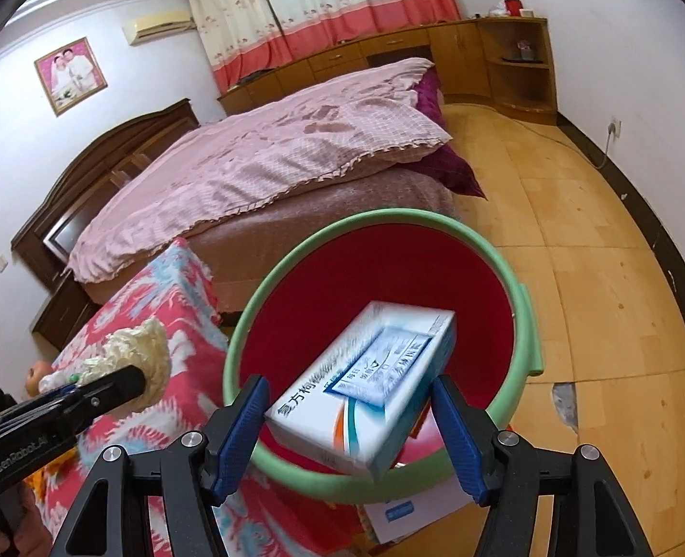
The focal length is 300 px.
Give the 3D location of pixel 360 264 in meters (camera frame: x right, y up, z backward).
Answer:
(0.019, 0.015, -0.309)

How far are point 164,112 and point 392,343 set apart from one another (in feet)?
9.835

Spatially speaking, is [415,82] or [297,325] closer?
[297,325]

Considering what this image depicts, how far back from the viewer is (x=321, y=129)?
64.7 centimetres

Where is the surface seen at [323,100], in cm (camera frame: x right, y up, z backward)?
(-8.5, 77.5, -112.6)

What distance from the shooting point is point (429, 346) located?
114mm

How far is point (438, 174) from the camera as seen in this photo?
1.748 feet

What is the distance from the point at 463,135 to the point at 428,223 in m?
1.774

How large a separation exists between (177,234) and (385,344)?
2.632ft

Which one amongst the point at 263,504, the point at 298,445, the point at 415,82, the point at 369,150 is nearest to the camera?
the point at 298,445

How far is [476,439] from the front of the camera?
0.229ft

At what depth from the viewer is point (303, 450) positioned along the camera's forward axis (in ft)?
0.319

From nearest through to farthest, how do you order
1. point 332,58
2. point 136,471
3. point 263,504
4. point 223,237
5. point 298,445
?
1. point 136,471
2. point 298,445
3. point 263,504
4. point 223,237
5. point 332,58

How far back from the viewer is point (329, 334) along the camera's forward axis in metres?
0.344

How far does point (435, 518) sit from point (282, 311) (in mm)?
319

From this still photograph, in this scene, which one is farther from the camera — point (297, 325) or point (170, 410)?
point (297, 325)

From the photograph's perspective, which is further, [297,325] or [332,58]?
[332,58]

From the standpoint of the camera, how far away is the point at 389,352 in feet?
0.380

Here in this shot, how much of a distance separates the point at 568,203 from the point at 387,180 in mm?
954

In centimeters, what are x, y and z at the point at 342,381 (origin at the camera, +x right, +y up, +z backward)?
(0.0, -3.9, -10.8)

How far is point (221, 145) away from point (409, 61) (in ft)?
3.871

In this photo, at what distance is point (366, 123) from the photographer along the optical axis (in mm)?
544

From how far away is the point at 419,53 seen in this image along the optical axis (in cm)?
199.6
